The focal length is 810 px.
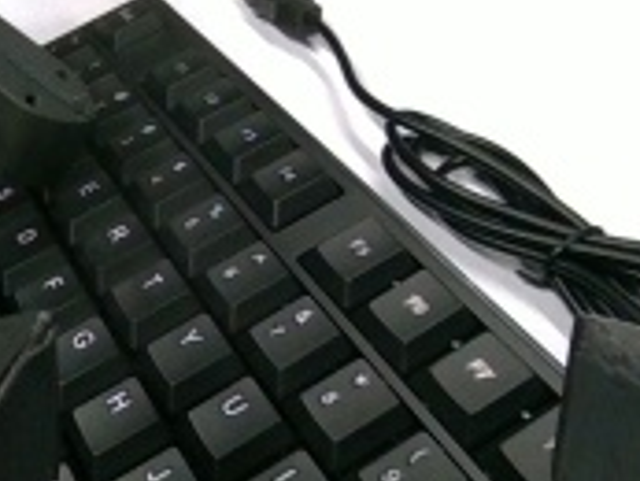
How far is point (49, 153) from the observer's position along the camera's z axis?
0.17 m

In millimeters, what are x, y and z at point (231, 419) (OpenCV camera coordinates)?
(-17, 33, 147)

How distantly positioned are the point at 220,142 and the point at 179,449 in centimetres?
8.0

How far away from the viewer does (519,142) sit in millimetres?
220

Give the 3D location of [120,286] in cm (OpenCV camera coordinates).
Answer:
(-4.4, 1.0, 17.2)

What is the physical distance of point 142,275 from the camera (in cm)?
17.4

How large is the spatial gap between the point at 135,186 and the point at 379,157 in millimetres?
67

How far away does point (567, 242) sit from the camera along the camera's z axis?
177 millimetres

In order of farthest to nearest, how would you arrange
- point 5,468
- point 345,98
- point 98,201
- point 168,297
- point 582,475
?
point 345,98
point 98,201
point 168,297
point 582,475
point 5,468

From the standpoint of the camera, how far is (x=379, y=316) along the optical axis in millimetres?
158

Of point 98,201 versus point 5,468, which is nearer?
point 5,468

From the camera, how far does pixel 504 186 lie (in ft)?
0.66

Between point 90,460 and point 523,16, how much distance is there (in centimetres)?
18.7

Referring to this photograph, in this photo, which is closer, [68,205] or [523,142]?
[68,205]

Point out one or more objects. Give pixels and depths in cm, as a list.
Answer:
- letter keys [242, 416]: 14.7 cm

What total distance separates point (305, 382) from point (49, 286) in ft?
0.21

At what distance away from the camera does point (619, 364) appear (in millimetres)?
86

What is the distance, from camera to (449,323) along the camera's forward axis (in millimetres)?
156
